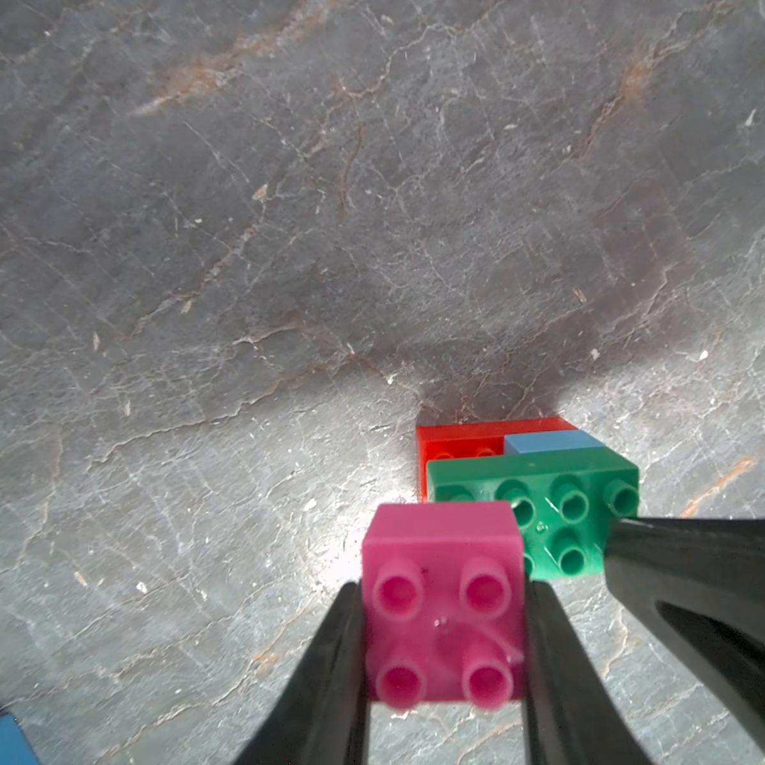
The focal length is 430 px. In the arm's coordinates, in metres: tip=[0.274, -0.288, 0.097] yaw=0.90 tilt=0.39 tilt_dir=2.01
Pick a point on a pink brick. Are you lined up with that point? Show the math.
Pink brick: pixel (442, 563)
Going straight down, the gripper lands at: (439, 614)
Gap right in the picture ≈ -0.001 m
Gap up in the picture ≈ 0.018 m
Picture right, in the arm's axes = (cos(yaw), sin(yaw)) = (cos(0.90), sin(0.90)) = (0.622, 0.783)
Picture up, in the arm's axes = (-sin(yaw), cos(yaw)) = (-0.783, 0.622)
Move = gap right × picture right + gap up × picture up = -0.001 × (0.622, 0.783) + 0.018 × (-0.783, 0.622) = (-0.015, 0.010) m
Goal = tip + move = (0.274, -0.288) + (-0.015, 0.010) = (0.259, -0.278) m
Distance to move = √((-0.015)² + 0.010²) = 0.018 m
Lined up (within 0.02 m)? 0.018 < 0.02, so yes
